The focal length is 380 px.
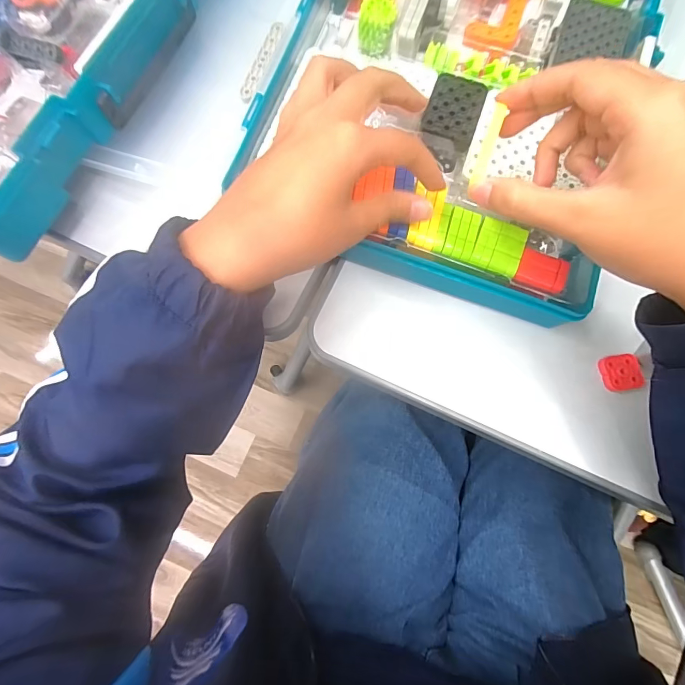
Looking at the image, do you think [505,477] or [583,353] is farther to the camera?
[505,477]

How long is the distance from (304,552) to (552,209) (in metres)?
0.361

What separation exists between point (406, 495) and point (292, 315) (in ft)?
0.796

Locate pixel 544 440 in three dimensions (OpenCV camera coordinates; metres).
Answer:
(0.141, 0.068, 0.268)

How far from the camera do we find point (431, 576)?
0.386 m

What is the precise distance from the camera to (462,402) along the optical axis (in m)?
0.283

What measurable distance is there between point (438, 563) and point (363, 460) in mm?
127

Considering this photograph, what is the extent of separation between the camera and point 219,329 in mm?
193

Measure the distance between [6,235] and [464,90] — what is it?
1.067 ft

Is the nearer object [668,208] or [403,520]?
[668,208]

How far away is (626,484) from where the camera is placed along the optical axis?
25.5 centimetres

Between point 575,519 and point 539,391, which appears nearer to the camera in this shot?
point 539,391

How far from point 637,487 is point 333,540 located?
0.856 feet

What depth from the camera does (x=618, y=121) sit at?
163mm

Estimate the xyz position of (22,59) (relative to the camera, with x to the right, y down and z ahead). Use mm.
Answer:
(-226, -200, 270)

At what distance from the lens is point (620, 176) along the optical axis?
0.167 metres

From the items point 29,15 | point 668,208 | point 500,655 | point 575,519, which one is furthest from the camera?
point 575,519

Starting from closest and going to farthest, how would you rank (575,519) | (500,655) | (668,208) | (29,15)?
(668,208), (29,15), (500,655), (575,519)

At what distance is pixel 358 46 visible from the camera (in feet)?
0.951

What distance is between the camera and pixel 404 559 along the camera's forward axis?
0.381 meters

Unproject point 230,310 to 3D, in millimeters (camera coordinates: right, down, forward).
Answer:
(-56, -16, 190)

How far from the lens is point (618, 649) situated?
340mm

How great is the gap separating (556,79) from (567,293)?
123mm
